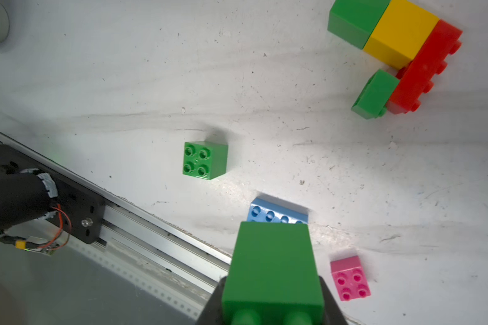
Query: Does reaching the green cube at 273,256 with the camera take a longer move than reaching the loose green brick at 204,160?
Result: no
Query: In image coordinates where y increases downward, which object has the bigger y value: the green cube at 273,256 or the loose green brick at 204,160?
Result: the green cube
